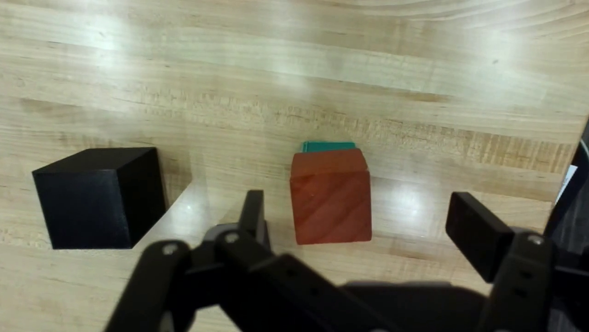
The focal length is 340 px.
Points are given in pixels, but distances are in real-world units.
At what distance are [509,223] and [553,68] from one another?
0.137 metres

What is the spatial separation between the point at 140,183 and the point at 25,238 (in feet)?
0.573

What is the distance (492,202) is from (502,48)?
0.132m

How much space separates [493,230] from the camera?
0.125 metres

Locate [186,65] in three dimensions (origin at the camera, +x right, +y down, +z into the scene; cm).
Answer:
(-9.2, -8.6, 28.7)

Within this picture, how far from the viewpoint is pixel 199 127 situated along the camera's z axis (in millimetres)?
302

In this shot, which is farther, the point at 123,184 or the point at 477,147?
the point at 477,147

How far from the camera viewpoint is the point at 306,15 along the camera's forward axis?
0.268 m

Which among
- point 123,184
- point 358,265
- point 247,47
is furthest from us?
point 358,265

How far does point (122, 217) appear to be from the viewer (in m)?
0.257

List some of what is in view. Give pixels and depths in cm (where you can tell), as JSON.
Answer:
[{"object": "green block", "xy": [329, 146]}, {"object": "orange block", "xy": [331, 203], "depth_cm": 20.4}]

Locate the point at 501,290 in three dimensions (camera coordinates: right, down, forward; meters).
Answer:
(0.051, 0.031, 0.084)

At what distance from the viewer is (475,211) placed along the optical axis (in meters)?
0.137

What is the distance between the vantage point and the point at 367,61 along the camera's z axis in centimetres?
27.6

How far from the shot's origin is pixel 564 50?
0.864ft

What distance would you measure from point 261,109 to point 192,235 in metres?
0.144

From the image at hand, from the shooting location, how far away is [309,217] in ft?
0.680

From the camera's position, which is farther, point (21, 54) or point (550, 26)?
point (21, 54)
